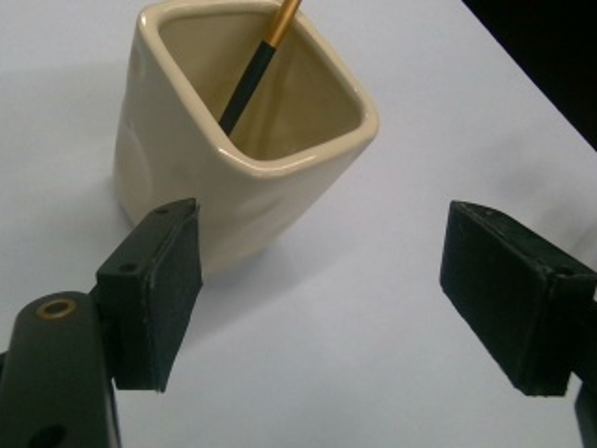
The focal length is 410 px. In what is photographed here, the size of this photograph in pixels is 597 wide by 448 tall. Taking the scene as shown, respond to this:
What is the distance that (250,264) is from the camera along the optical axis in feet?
0.778

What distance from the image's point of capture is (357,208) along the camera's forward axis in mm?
299

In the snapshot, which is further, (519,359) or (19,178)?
(19,178)

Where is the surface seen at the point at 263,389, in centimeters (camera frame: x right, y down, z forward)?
(-1.8, 8.5, 20.7)

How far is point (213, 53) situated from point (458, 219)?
0.429 feet

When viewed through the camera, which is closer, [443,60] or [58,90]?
[58,90]

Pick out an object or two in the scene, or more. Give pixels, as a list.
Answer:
- cup [241,148]

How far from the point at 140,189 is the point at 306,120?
0.084 meters

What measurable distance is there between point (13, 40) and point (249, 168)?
0.210m

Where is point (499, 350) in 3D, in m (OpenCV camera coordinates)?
(0.042, 0.026, 0.086)

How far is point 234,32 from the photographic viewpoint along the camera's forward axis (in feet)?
0.572

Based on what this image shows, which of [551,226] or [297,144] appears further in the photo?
[551,226]

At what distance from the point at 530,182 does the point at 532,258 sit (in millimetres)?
408

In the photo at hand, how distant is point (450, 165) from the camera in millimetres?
381

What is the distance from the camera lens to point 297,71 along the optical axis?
0.620ft

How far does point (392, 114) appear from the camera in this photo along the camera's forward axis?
0.377 m

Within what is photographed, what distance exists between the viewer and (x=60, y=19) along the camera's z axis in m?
0.257

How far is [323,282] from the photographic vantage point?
25.5 cm
